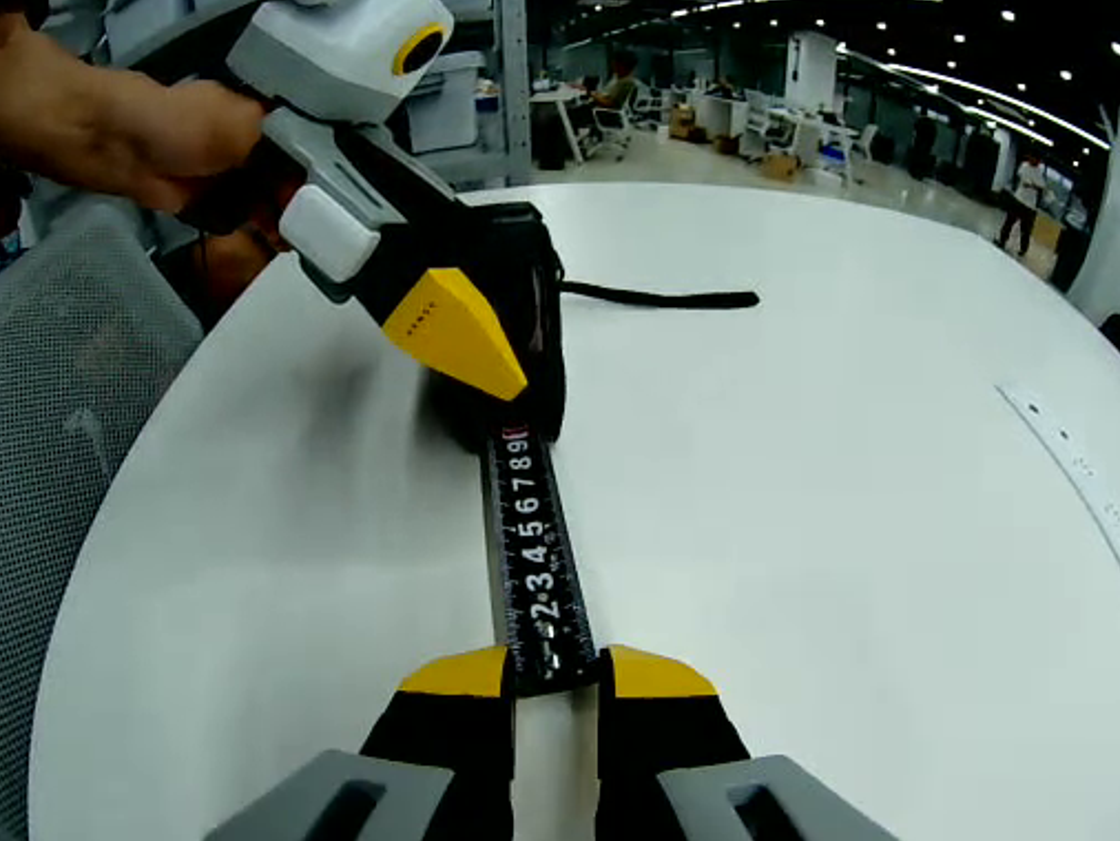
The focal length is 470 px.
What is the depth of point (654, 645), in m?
0.13
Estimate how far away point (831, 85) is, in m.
3.72
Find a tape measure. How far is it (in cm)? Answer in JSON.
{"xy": [550, 645], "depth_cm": 11.3}
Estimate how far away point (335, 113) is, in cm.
13.2
